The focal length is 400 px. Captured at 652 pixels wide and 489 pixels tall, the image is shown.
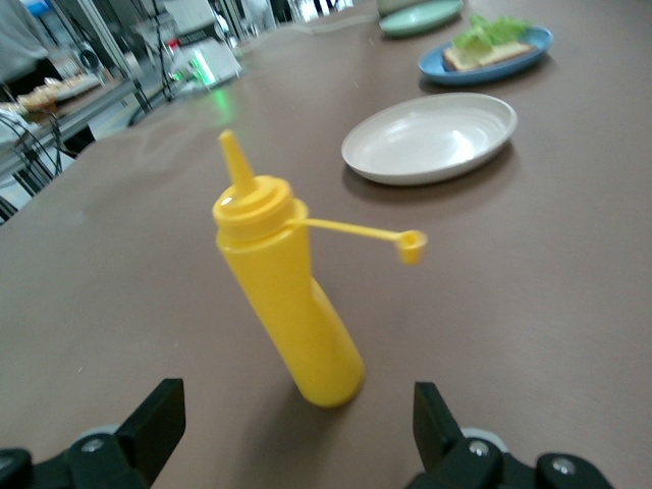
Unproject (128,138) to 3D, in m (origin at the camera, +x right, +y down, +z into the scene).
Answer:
(-0.488, -0.265, 0.956)

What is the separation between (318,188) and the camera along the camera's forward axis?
0.484 meters

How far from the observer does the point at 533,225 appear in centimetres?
32.8

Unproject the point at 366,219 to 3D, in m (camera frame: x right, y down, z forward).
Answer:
(0.038, -0.027, 0.404)

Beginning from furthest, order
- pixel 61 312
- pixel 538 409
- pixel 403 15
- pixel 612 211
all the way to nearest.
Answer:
pixel 403 15, pixel 61 312, pixel 612 211, pixel 538 409

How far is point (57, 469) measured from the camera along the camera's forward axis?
3.97 inches

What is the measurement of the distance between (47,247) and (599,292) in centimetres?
69.6

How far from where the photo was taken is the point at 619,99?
17.24 inches

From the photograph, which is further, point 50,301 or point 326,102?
point 326,102

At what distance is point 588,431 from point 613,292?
10.2 centimetres

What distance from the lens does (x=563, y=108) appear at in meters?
0.458

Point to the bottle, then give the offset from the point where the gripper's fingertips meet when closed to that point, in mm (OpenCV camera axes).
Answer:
(290, 294), offset (-8, -36, 33)

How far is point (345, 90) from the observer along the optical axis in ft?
2.445

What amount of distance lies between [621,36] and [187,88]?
100.1cm

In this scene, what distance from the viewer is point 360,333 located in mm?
296

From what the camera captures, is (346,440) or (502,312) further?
(502,312)

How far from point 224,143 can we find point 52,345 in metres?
0.358

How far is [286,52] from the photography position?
1174mm
